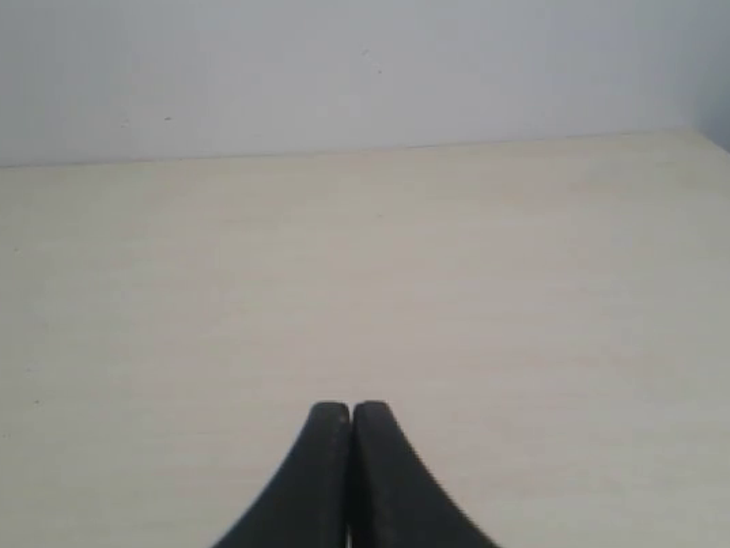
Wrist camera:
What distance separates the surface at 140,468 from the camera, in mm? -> 346mm, roughly.
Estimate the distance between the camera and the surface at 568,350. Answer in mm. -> I'd estimate 422mm.
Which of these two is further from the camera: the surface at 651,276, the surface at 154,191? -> The surface at 154,191 is more distant.
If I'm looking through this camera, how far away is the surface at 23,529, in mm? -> Approximately 316mm.
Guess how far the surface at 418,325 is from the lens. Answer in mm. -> Roughly 443mm.
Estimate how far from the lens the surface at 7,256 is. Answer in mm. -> Around 517mm.
